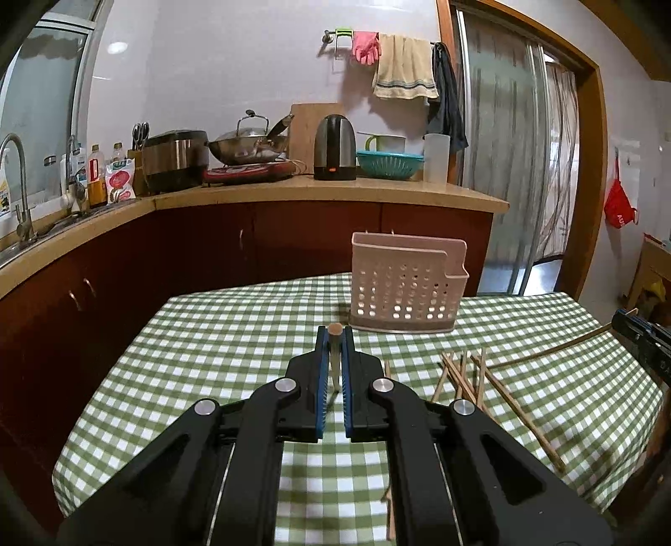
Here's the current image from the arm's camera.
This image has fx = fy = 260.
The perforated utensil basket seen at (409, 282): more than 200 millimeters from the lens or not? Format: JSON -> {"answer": true}
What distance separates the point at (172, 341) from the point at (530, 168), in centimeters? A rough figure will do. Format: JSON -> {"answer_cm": 201}
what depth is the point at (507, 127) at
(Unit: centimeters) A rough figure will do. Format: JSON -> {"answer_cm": 123}
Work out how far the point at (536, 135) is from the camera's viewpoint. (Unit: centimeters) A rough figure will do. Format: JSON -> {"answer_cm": 113}
